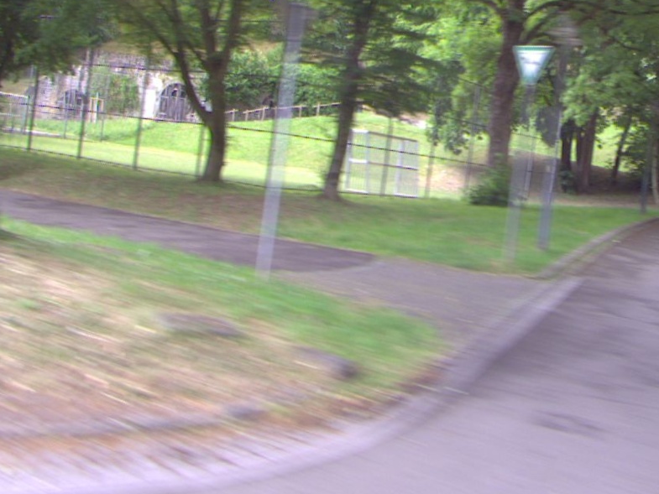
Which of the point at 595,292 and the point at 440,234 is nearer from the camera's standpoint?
the point at 595,292

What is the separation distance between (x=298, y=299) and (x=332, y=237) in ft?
17.8

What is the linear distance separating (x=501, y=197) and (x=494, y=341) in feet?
53.5

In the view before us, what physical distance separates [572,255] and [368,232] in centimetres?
337

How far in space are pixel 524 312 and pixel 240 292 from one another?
3.02 metres

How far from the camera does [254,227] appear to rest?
14459mm

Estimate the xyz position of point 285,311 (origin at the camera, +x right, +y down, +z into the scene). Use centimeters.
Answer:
(-34, 52, 713)

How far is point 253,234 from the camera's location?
13446 mm

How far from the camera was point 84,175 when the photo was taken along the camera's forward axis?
1967 centimetres

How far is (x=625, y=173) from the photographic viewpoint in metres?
45.3

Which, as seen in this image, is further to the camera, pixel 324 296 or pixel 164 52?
pixel 164 52

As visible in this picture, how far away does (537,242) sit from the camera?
1418 centimetres

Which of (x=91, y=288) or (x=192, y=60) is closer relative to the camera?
(x=91, y=288)

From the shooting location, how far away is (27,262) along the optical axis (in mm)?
6586

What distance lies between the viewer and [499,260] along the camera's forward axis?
448 inches

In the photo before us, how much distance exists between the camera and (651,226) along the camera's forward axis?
2295 centimetres

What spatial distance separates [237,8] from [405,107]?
451cm

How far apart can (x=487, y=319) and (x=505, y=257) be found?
3.74 meters

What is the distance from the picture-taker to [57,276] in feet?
21.0

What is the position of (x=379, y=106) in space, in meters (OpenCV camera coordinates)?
(1.14, -3.05, 18.52)

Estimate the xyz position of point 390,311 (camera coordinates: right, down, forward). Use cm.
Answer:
(63, 61, 829)

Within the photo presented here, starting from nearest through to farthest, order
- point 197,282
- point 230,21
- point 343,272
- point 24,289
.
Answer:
point 24,289 < point 197,282 < point 343,272 < point 230,21

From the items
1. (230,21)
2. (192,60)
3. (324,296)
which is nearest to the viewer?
(324,296)
